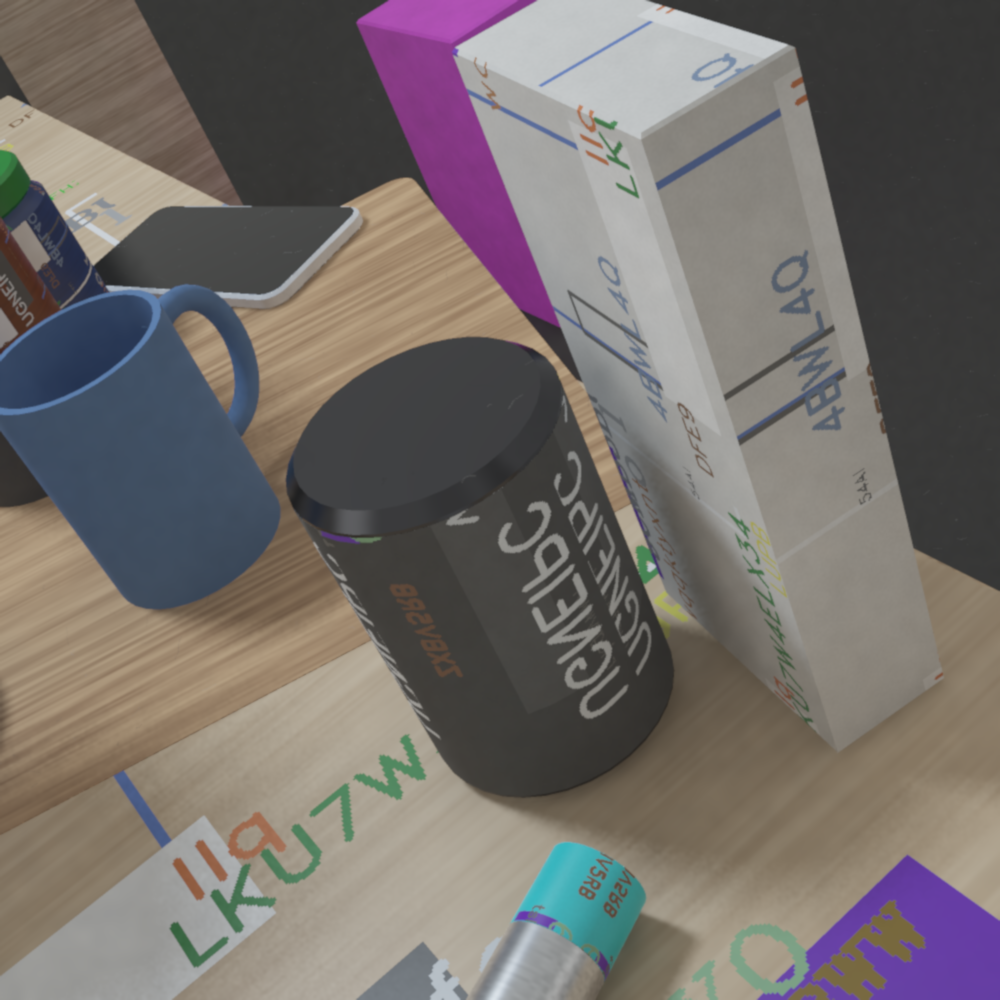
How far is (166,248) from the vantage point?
744 millimetres

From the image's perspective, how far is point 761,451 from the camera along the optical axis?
30.3 centimetres

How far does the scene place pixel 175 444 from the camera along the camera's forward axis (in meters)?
0.482

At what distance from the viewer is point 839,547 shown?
0.328 m

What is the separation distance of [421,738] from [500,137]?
7.27 inches

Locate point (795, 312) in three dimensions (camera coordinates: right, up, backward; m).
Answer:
(0.061, 0.039, -0.290)

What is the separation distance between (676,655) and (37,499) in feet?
1.066

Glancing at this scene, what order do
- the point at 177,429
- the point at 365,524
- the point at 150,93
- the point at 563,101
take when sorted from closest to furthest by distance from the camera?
the point at 563,101, the point at 365,524, the point at 177,429, the point at 150,93

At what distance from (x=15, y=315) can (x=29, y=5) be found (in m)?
1.782

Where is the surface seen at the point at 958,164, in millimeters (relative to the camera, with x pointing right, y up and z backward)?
(738, 540, -2255)

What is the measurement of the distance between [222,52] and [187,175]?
6.121 feet

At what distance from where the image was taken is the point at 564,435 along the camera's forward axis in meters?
0.337

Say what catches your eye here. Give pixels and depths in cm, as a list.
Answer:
- box (715, 336): 28.4 cm
- can (486, 563): 33.0 cm

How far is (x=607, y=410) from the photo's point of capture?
0.374 m

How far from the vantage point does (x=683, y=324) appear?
28.9 centimetres

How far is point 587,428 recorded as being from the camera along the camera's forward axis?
0.507 m

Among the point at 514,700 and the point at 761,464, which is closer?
the point at 761,464

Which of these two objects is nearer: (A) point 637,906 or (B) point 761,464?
(B) point 761,464
